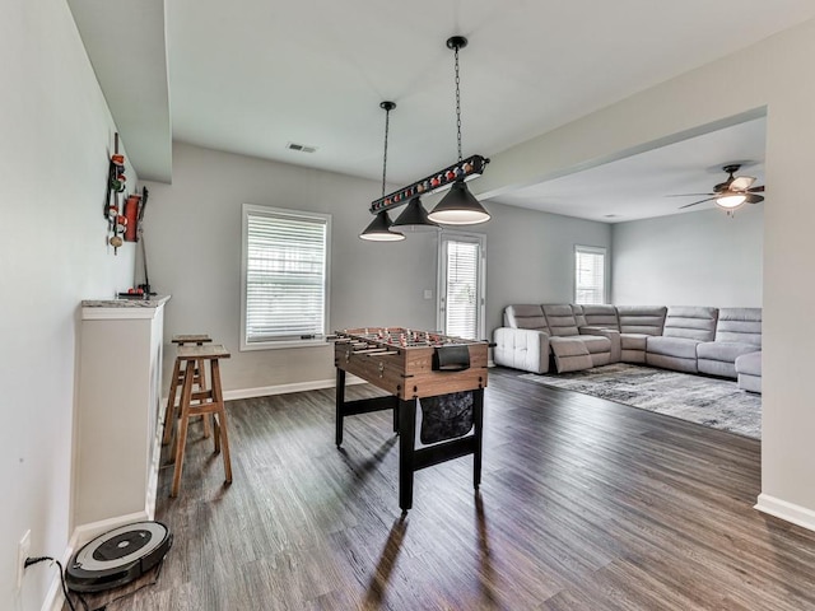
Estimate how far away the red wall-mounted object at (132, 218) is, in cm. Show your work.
Edges: (133, 194), (128, 242)
Physical span ≈ 39.0 cm
Span in pixels = √((133 - 128)² + (242 - 194)²) = 48 px
Focal length ≈ 380 px
Distance = focal length · physical span / span in pixels = 380 · 39.0 / 48 = 308.8 cm
